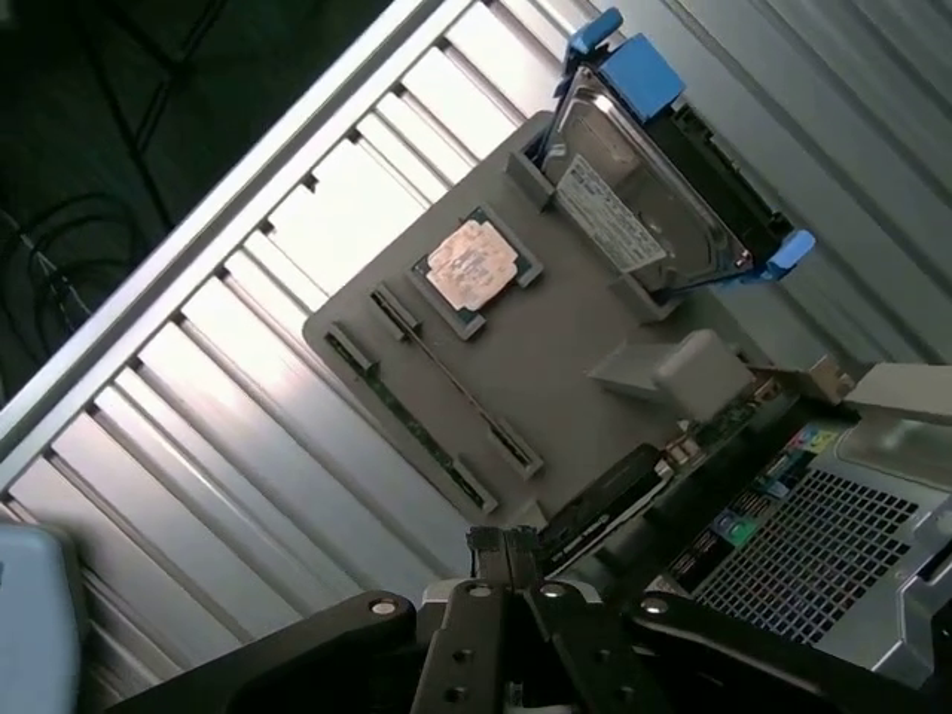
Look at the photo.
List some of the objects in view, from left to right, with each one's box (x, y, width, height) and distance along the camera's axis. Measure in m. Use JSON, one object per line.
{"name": "light blue plastic object", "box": [0, 524, 85, 190], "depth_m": 0.333}
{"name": "black cable", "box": [22, 192, 119, 43], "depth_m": 1.132}
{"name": "black cable", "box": [27, 214, 122, 60], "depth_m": 1.132}
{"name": "black cable", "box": [64, 0, 110, 231], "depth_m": 1.111}
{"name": "black plastic part", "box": [411, 580, 98, 134], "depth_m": 0.079}
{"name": "computer processor", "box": [411, 207, 132, 132], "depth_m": 0.342}
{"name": "black plastic part", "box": [540, 445, 122, 128], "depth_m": 0.296}
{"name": "silver hard drive", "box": [541, 68, 212, 225], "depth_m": 0.251}
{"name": "light blue plastic object", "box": [553, 7, 70, 91], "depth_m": 0.202}
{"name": "light blue plastic object", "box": [598, 34, 86, 89], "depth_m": 0.206}
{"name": "black plastic part", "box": [631, 594, 297, 120], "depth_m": 0.087}
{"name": "black plastic part", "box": [644, 106, 149, 162], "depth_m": 0.211}
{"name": "light blue plastic object", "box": [729, 229, 86, 55], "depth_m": 0.202}

